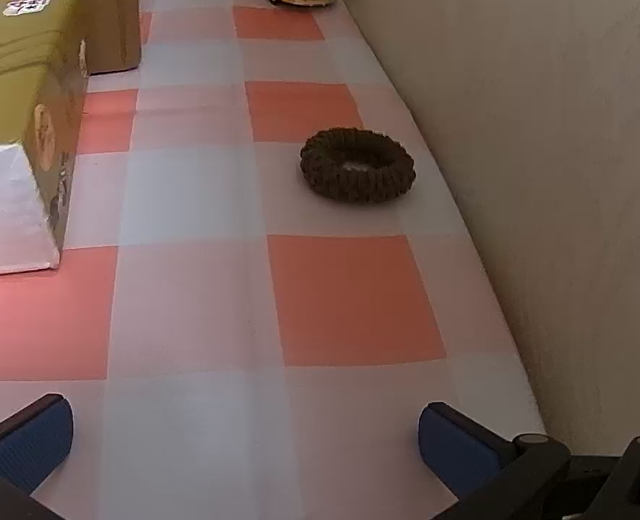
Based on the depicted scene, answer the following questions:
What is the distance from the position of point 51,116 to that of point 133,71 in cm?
11.4

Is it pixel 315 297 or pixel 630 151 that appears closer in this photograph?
pixel 630 151

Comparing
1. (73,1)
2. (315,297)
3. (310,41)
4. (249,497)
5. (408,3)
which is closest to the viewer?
(249,497)

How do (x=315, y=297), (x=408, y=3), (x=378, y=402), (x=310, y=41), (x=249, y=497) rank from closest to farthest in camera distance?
(x=249, y=497)
(x=378, y=402)
(x=315, y=297)
(x=408, y=3)
(x=310, y=41)

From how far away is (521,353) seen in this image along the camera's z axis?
0.192 metres

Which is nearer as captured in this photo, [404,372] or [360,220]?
[404,372]

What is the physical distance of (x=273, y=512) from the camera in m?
0.134

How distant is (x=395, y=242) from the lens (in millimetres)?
209

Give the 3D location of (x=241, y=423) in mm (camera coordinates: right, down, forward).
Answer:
(-22, 47, 150)

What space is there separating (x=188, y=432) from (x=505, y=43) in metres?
0.180

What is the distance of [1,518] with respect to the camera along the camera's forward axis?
0.056 meters

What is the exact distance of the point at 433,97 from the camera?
0.255 metres

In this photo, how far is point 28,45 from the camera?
0.170 metres

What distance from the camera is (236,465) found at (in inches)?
5.56

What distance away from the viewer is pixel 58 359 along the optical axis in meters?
0.155

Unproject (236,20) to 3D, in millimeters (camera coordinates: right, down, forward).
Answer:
(-51, -158, 328)

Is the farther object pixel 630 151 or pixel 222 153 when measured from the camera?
pixel 222 153

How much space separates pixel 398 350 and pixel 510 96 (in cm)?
10.6

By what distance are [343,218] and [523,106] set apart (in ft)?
0.273

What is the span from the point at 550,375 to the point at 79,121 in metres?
0.222

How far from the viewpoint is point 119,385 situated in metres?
0.152

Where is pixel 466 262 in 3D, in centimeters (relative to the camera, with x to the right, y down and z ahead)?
(5.8, 0.1, 20.8)

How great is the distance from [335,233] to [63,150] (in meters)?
0.110
